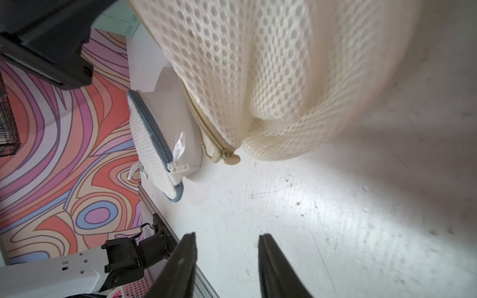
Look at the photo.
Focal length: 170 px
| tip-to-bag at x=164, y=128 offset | Left by 2.9 inches; up by 1.0 inches; forward by 4.3 inches. |
